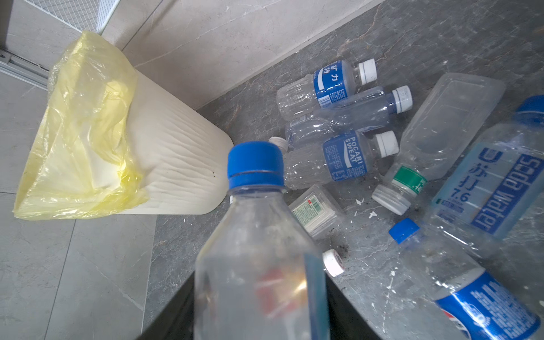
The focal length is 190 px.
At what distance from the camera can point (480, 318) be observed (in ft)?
0.547

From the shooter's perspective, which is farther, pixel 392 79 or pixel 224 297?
pixel 392 79

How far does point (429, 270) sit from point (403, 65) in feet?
0.911

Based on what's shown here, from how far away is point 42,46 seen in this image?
0.443 meters

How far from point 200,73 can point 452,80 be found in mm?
514

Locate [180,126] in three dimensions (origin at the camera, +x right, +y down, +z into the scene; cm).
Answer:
(-14.1, -7.1, 33.3)

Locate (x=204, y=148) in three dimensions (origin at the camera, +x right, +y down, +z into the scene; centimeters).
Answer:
(-11.1, -4.0, 37.7)

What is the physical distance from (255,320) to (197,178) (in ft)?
1.095

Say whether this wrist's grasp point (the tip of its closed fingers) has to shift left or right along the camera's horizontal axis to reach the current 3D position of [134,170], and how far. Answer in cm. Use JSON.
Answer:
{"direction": "left", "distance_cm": 17.6}

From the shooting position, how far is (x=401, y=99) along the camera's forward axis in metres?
0.256

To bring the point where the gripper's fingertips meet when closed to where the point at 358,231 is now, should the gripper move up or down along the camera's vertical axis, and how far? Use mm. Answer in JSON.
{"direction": "down", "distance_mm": 35}

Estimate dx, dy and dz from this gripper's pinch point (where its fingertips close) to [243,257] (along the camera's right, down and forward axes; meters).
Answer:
(-0.005, -0.022, -0.028)

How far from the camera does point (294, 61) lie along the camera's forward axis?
0.433 meters

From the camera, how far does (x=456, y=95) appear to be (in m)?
0.213

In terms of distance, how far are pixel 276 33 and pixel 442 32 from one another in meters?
0.294

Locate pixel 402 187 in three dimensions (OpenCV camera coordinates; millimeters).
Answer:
(171, 20, 229)

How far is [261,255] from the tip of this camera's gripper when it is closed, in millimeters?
37

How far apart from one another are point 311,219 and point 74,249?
0.624 metres

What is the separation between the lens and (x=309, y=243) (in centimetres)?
7.4

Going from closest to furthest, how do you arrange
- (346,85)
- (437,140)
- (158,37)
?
(437,140), (346,85), (158,37)

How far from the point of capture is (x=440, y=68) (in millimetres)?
274

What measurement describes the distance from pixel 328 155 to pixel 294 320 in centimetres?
23.7

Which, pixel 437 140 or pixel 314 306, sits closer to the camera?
pixel 314 306

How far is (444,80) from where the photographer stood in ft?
0.730

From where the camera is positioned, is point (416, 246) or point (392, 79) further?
point (392, 79)

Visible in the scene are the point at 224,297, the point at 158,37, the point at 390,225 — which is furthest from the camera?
the point at 158,37

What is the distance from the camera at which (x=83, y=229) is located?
52.4 cm
